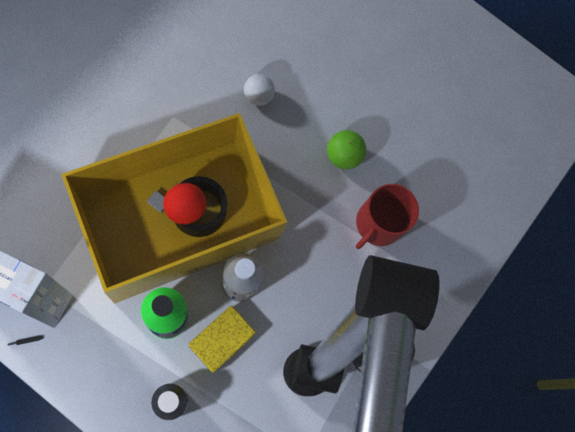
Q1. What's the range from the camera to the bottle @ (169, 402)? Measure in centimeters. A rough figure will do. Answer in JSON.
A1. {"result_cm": 98}

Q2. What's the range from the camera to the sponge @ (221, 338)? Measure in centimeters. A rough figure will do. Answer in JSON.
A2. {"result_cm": 108}

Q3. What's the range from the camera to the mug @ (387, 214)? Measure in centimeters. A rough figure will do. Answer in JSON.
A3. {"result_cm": 121}

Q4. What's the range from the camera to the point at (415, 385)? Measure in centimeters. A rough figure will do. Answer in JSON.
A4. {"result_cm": 114}

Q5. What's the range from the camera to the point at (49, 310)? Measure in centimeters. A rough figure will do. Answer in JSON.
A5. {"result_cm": 102}

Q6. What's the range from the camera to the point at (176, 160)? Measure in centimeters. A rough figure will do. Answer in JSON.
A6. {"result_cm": 117}

